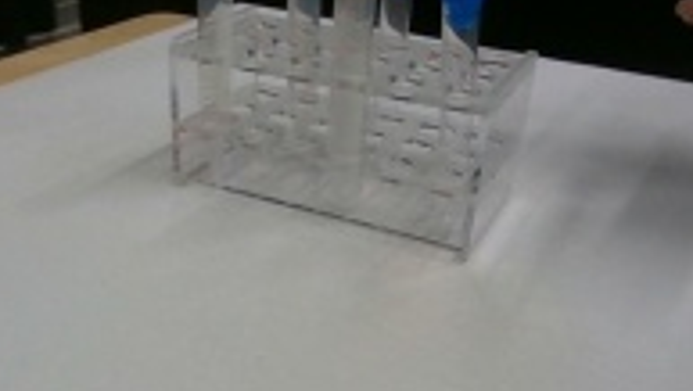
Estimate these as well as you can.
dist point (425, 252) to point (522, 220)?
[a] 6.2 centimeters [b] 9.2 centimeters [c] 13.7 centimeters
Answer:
[a] 6.2 centimeters
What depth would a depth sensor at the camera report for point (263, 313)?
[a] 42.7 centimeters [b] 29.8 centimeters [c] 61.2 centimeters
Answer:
[b] 29.8 centimeters
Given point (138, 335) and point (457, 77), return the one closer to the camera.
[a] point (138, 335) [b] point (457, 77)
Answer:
[a] point (138, 335)
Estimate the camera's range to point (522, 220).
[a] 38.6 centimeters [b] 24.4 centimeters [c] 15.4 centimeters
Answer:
[a] 38.6 centimeters
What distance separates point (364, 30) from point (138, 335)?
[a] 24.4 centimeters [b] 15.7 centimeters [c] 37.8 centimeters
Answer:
[b] 15.7 centimeters
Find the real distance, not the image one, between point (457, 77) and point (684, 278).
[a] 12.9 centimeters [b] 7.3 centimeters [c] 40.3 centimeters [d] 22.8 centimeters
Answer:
[a] 12.9 centimeters
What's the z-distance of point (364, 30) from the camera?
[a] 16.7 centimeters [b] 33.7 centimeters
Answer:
[b] 33.7 centimeters
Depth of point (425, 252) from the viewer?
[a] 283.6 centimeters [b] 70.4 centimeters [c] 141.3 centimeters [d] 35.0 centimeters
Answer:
[d] 35.0 centimeters
